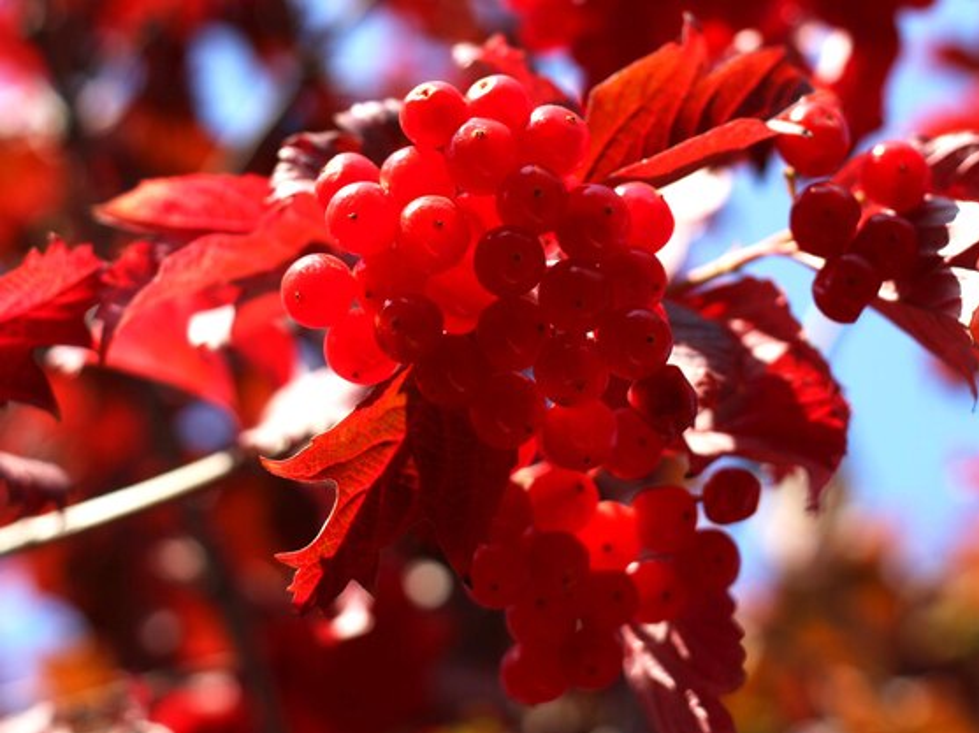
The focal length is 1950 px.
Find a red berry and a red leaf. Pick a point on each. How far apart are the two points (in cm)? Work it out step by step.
Red berry: pixel (814, 136), depth ≈ 24.1 cm
Red leaf: pixel (355, 496), depth ≈ 22.5 cm
Gap across the image ≈ 7.0 cm
Depth gap = 24.1 - 22.5 = 1.6 cm
Total distance = sqrt(gap across the image^2 + depth gap^2) = sqrt(7.0^2 + 1.6^2) = 7.2 cm
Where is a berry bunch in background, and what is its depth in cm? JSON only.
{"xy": [501, 280], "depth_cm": 21.5}
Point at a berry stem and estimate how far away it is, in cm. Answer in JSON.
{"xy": [735, 261], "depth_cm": 26.1}
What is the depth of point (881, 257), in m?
0.234
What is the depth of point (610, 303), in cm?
21.9
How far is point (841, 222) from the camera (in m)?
0.236
